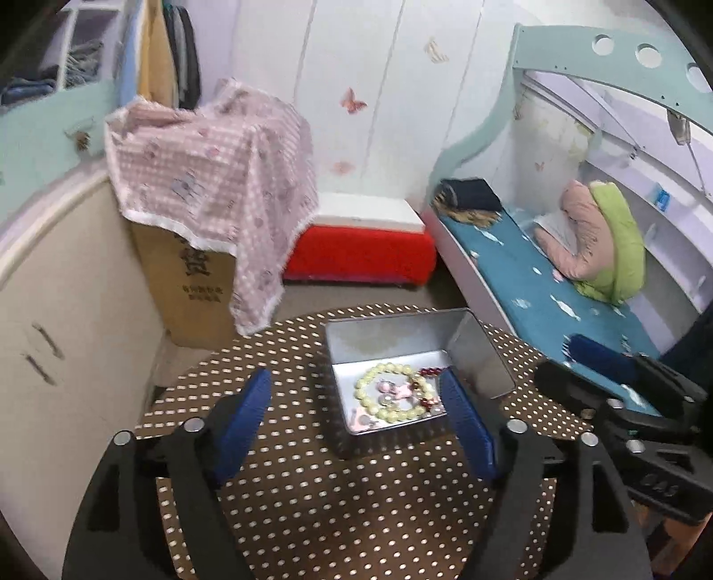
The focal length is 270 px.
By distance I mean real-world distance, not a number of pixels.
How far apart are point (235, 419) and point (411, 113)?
147.8 centimetres

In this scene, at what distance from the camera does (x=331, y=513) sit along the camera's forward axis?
0.161 m

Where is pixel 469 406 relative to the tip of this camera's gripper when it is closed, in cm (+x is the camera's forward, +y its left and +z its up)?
(-4.3, -4.0, -0.3)

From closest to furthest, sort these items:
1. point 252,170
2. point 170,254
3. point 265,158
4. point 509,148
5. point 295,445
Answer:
point 295,445 < point 252,170 < point 265,158 < point 170,254 < point 509,148

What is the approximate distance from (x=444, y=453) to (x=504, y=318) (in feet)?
2.545

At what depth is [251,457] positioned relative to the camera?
183mm

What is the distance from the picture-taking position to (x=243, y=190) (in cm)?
57.4

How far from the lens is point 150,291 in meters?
0.794

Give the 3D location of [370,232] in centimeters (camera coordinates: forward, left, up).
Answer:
(121.6, -5.6, 29.9)

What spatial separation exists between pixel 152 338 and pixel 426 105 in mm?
1619

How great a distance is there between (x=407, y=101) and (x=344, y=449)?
4.756ft

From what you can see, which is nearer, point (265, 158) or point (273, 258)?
point (265, 158)

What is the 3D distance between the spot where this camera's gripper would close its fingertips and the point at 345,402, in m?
0.118

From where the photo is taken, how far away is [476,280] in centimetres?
103.1

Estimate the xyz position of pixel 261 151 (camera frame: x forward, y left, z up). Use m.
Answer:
(0.572, 0.235, 0.357)

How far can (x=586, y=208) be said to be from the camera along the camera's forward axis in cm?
99.8

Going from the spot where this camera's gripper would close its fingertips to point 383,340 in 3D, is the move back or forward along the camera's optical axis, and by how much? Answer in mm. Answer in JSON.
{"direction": "forward", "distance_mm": 119}

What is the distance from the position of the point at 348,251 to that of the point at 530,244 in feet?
3.291

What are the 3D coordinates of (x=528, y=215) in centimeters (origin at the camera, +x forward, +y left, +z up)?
(146.8, -109.2, 53.8)

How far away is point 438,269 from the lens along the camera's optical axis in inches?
63.79

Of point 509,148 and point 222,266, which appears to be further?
point 509,148

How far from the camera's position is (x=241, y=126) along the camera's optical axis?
513 mm

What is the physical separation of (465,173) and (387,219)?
2.012 feet

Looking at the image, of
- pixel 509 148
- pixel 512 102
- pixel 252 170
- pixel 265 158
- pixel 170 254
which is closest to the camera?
pixel 252 170

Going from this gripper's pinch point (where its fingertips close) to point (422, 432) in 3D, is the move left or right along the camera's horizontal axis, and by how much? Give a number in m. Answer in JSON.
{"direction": "right", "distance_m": 0.048}

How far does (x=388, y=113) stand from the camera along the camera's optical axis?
113.8cm

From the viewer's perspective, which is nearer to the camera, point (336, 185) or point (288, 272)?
point (288, 272)
